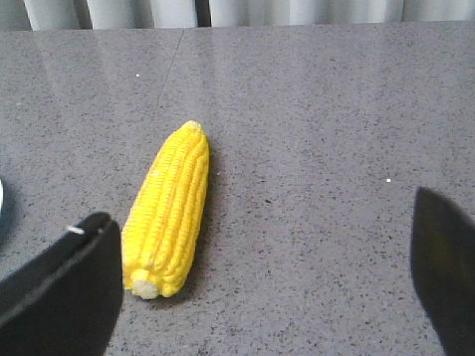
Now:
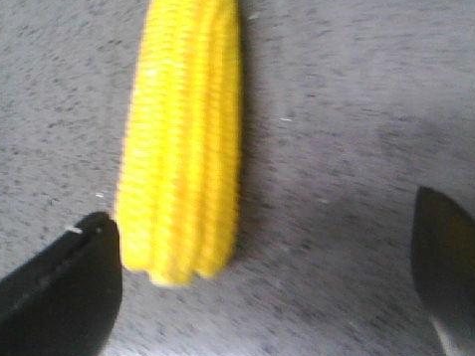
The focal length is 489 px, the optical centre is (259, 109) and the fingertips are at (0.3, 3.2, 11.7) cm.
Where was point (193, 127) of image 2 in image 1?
[176, 197]
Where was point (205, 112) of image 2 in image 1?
[184, 192]
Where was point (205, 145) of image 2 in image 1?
[182, 207]
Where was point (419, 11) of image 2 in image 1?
[318, 174]
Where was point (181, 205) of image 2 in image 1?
[163, 229]
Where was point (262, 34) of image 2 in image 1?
[222, 181]
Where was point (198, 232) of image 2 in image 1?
[171, 246]
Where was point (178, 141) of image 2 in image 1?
[166, 200]
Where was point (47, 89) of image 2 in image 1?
[75, 207]
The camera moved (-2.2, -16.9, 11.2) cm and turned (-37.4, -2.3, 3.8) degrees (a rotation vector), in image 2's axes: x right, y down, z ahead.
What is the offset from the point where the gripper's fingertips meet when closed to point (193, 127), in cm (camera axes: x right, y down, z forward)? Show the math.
Same point in image 1: (176, 197)
Lens distortion: small
Without the rotation = (176, 197) rotated by (37.4, 2.3, -3.8) degrees = (184, -136)
Disparity in y = -136 - 127 = -263 px
Pixels from centre = -136 - 109 = -245 px
Depth = (focal length * move down - pixels from centre * move ahead) / disparity = (489 * (-16.9) - (-245) * 11.2) / (-263) = (-8264.1 - (-2744)) / (-263) = -5520.1 / (-263) = 21.0 cm
Right of the camera = (x - centre x) * depth / focal length = (193 - 259) * 21.0 / 489 = -2.8 cm
Down from the camera = (y - centre y) * depth / focal length = (127 - 109) * 21.0 / 489 = 0.8 cm
From the fingertips = (right, down, depth) - fingertips = (-2.8, 0.8, 21.0) - (0.3, 3.2, 11.7) = (-3.1, -2.4, 9.3) cm
Between the fingers? no
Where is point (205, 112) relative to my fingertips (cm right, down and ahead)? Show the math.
Same point in image 1: (184, 192)
Lens distortion: small
Without the rotation = (184, 192) rotated by (37.4, 2.3, -3.8) degrees = (192, -143)
Disparity in y = -143 - 112 = -255 px
Pixels from centre = -143 - 109 = -252 px
Depth = (focal length * move down - pixels from centre * move ahead) / disparity = (489 * (-16.9) - (-252) * 11.2) / (-255) = (-8264.1 - (-2822.4)) / (-255) = -5441.7 / (-255) = 21.3 cm
Right of the camera = (x - centre x) * depth / focal length = (205 - 259) * 21.3 / 489 = -2.4 cm
Down from the camera = (y - centre y) * depth / focal length = (112 - 109) * 21.3 / 489 = 0.1 cm
From the fingertips = (right, down, depth) - fingertips = (-2.4, 0.1, 21.3) - (0.3, 3.2, 11.7) = (-2.7, -3.1, 9.6) cm
Between the fingers? no
